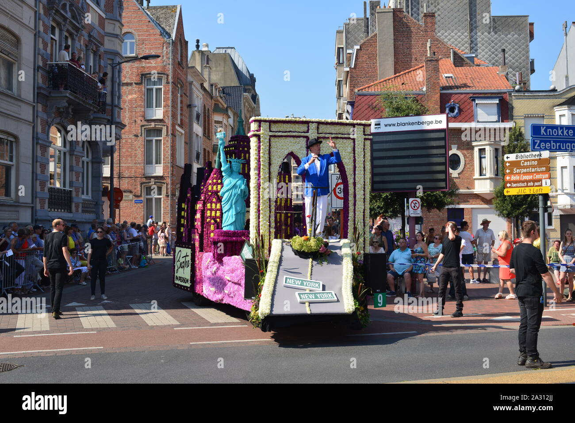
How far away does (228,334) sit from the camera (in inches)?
366

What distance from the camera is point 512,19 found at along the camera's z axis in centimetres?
5050

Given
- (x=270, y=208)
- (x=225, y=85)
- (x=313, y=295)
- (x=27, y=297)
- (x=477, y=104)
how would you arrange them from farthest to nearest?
(x=225, y=85)
(x=477, y=104)
(x=27, y=297)
(x=270, y=208)
(x=313, y=295)

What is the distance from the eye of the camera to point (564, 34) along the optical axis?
49.2 metres

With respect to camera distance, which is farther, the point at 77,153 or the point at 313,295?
the point at 77,153

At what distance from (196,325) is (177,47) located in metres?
32.8

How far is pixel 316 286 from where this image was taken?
878cm

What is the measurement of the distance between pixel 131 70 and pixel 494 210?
84.2 ft

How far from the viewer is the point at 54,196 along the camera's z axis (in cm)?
2075

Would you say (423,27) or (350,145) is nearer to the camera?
(350,145)

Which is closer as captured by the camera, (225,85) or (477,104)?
(477,104)

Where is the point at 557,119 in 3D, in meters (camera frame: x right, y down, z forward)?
(18.49, -6.31, 38.81)

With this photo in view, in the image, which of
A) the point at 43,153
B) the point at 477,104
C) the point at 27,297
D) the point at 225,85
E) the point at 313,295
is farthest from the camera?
the point at 225,85

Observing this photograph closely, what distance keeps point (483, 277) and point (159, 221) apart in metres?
24.5

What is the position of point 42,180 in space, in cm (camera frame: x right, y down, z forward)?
(-844, -108, 1950)

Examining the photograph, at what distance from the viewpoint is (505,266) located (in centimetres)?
1362

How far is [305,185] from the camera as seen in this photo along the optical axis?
32.9 ft

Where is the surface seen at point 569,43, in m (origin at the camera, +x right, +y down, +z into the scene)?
(24.63, -14.74, 49.50)

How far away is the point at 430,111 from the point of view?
35406 mm

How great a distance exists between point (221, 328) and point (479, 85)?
32.0 metres

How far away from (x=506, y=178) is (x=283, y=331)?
6.71 metres

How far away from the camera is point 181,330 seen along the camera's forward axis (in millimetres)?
9680

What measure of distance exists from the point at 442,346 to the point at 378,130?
8.41 m
